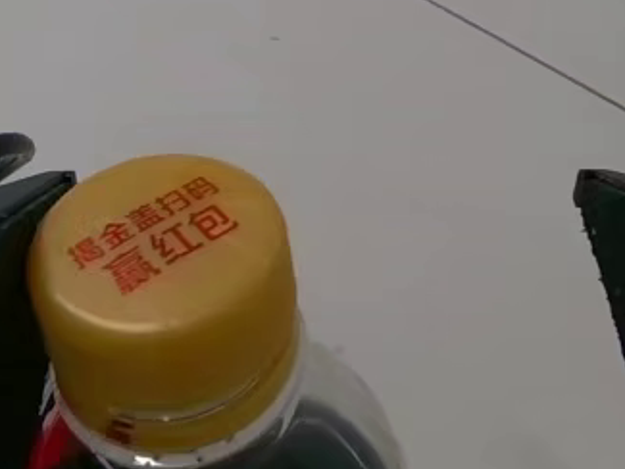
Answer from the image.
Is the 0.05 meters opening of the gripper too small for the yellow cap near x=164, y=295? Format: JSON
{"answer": false}
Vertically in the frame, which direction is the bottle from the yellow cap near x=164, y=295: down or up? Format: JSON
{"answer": "down"}
